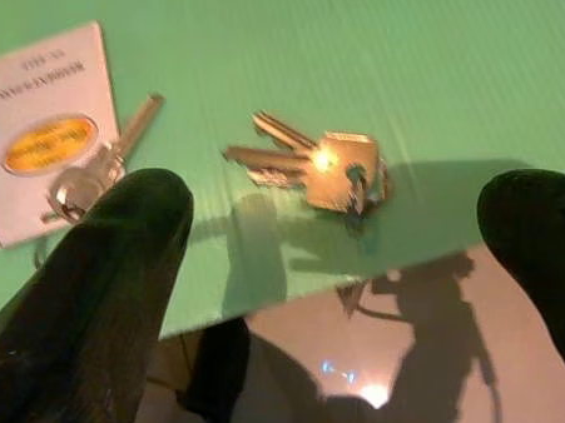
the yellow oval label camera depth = 19.3 cm
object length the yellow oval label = 3.9 cm
